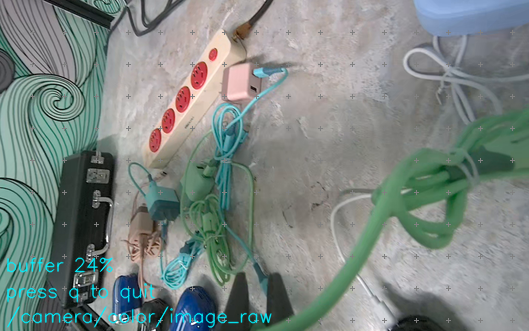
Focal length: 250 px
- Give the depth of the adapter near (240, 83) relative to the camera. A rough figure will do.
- Around 29 cm.
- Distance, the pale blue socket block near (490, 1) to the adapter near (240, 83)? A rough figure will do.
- It's about 22 cm.
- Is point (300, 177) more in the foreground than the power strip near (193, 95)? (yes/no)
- yes
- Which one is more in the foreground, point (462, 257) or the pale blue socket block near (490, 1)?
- The pale blue socket block near (490, 1), by the look of it.
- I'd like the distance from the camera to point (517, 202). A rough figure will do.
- Roughly 17 cm.
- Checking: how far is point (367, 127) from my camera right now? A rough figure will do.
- Its depth is about 23 cm.
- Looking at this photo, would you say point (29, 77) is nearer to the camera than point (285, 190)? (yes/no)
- no
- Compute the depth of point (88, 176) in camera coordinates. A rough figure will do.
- Its depth is about 52 cm.
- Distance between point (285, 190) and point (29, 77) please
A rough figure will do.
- roughly 75 cm
